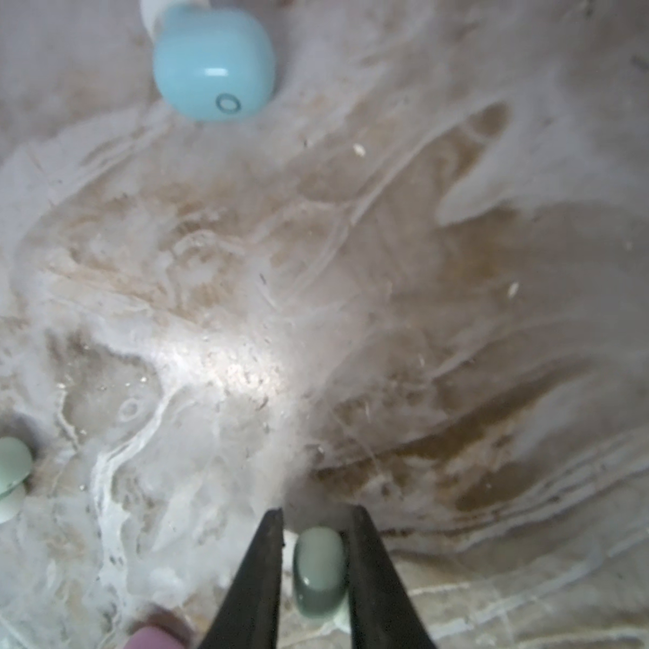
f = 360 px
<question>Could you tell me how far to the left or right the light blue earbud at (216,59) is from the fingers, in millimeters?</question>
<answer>left by 17 mm</answer>
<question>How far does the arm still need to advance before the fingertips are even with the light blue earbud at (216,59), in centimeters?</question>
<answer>0.9 cm</answer>
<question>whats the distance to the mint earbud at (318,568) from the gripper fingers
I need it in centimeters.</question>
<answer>0.9 cm</answer>
